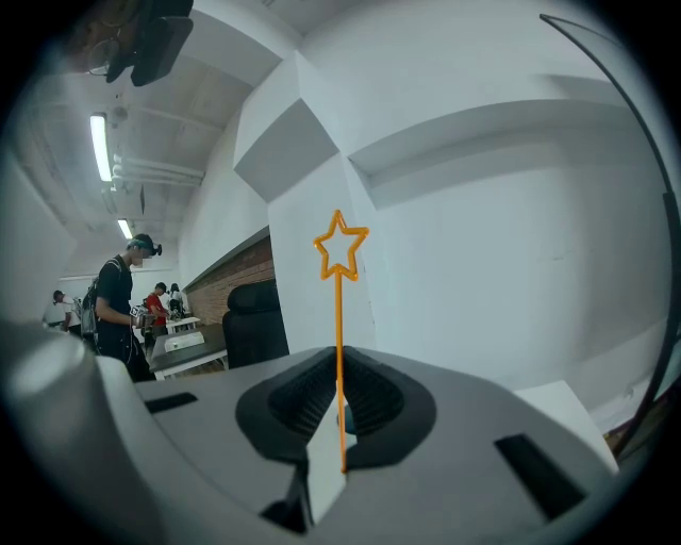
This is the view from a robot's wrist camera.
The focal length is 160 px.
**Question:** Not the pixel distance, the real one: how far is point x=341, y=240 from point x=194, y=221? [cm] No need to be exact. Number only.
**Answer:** 279

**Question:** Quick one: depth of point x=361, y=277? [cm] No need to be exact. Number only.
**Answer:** 41

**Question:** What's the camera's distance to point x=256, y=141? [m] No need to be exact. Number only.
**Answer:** 0.42

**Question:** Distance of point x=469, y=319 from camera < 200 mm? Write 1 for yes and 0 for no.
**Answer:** 0

